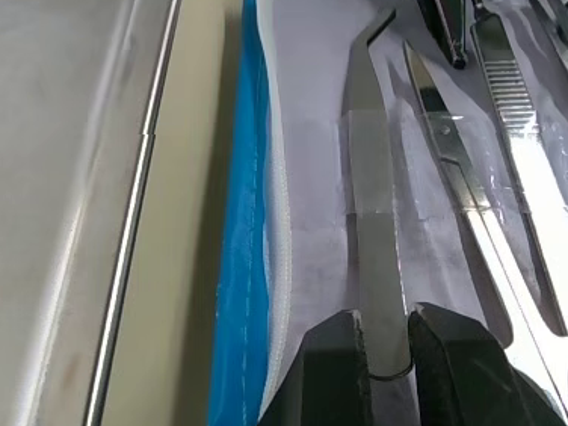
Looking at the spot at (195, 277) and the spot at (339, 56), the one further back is the spot at (339, 56).
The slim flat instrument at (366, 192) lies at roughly 124 mm from the camera.
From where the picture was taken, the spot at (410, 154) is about 131 mm away.
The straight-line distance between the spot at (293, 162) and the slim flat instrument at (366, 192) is 18 mm.
